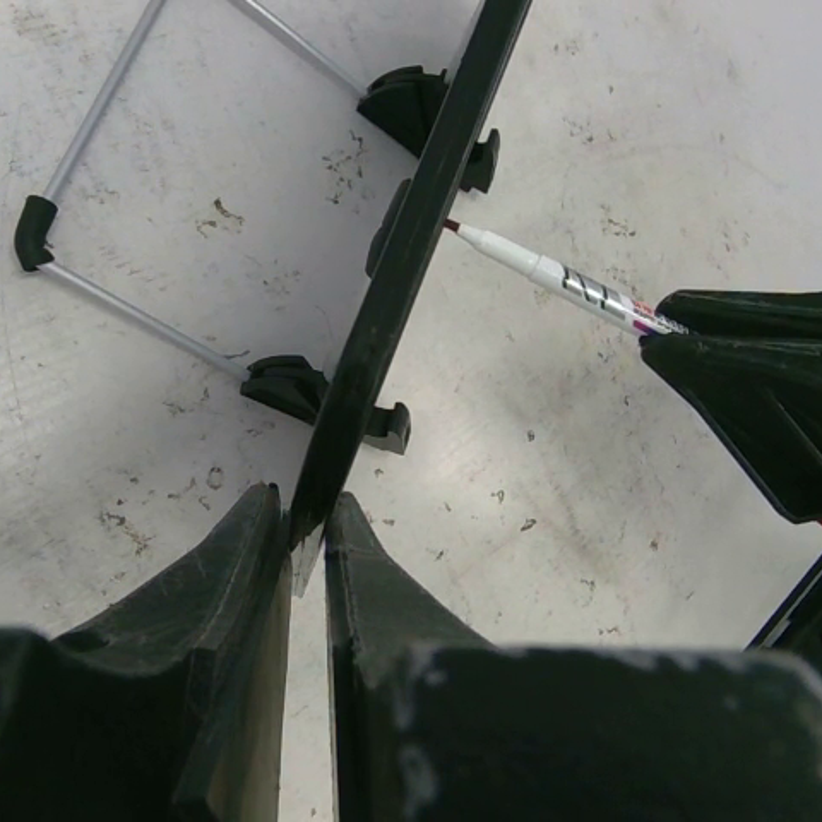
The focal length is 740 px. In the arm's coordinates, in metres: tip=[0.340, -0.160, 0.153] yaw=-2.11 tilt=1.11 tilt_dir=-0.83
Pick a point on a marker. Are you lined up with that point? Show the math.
Marker: pixel (559, 278)
Where the gripper would land, going straight down: (123, 511)
Error right in the picture ≈ 0.117 m
Error up in the picture ≈ 0.079 m
Picture right, in the arm's axes = (cos(yaw), sin(yaw)) = (cos(-2.11), sin(-2.11)) = (-0.513, -0.858)
Picture up, in the arm's axes = (-sin(yaw), cos(yaw)) = (0.858, -0.513)
Move = error right × picture right + error up × picture up = 0.117 × (-0.513, -0.858) + 0.079 × (0.858, -0.513) = (0.008, -0.141) m
Target = tip + move = (0.340, -0.160) + (0.008, -0.141) = (0.348, -0.301) m
Length of the move = √(0.008² + (-0.141)²) = 0.141 m
Lined up (within 0.02 m)? 0.141 ≥ 0.02, so no
